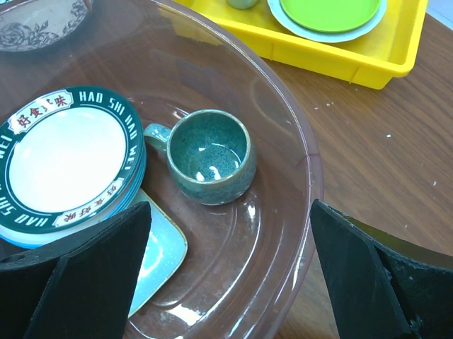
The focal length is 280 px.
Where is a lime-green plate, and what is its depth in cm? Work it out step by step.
Pixel: (321, 15)
Endpoints: (288, 16), (373, 16)
Apparent size = 373 - 288 = 85 px
True size: about 12.2 cm
Depth = focal length * true size / apparent size = 280 * 12.2 / 85 = 40.2 cm
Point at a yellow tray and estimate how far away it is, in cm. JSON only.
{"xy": [369, 60], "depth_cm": 35.9}
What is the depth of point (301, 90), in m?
0.42
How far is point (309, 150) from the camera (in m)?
0.22
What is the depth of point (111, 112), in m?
0.36
